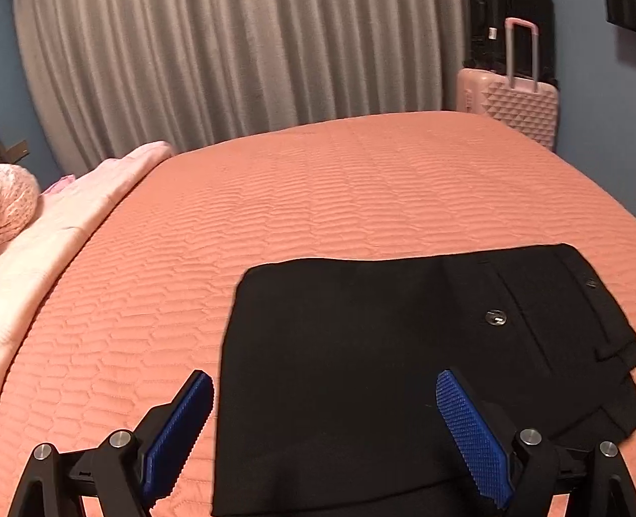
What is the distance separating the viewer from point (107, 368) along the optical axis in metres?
0.23

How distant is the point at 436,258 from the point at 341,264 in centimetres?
9.2

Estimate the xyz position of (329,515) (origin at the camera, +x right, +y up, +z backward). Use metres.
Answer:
(0.005, -0.132, -0.121)

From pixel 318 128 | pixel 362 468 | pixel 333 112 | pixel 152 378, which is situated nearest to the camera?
pixel 362 468

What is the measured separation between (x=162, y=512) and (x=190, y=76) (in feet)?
4.89

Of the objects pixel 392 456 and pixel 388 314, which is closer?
pixel 392 456

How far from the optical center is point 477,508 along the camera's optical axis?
0.351ft

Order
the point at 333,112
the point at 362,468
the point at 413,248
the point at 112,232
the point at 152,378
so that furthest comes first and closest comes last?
the point at 333,112 → the point at 112,232 → the point at 413,248 → the point at 152,378 → the point at 362,468

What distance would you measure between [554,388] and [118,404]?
0.33 m

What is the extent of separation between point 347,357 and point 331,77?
1328 mm

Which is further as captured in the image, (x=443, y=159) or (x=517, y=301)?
(x=443, y=159)

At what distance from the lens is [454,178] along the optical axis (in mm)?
445

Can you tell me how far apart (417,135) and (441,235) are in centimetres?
44.2

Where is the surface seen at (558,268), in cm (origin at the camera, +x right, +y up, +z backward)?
(24.0, -0.3, -24.5)

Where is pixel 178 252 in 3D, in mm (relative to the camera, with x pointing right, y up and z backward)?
(-180, 11, -374)

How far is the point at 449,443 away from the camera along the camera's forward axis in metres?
0.14

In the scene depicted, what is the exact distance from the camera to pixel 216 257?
346 mm

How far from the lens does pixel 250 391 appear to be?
197 millimetres

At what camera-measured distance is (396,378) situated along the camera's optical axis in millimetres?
190

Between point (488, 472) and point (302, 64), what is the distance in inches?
56.99

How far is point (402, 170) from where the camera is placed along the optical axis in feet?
1.61

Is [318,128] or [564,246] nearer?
[564,246]

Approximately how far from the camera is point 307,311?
252 millimetres
